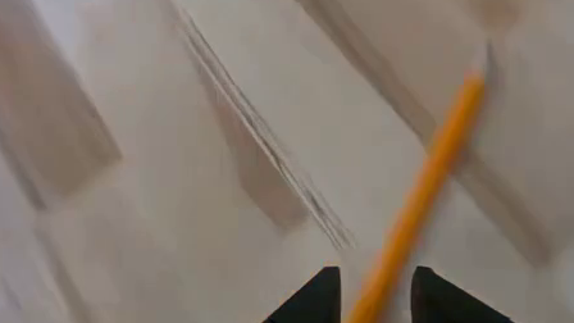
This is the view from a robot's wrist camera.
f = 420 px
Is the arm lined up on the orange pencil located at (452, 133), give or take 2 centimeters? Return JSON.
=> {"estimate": false}
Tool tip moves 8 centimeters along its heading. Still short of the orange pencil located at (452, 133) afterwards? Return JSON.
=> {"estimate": false}
